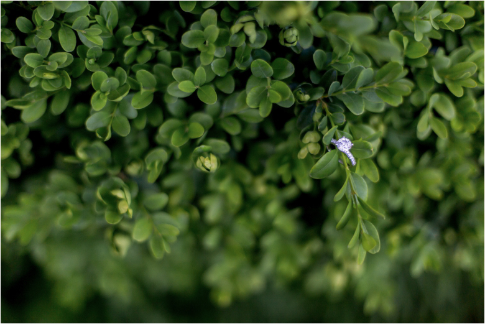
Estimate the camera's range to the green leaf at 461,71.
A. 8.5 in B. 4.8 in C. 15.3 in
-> A.
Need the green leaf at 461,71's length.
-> 0.8 in
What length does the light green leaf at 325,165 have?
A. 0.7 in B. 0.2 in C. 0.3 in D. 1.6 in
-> A.
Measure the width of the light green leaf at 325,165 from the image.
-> 0.4 in
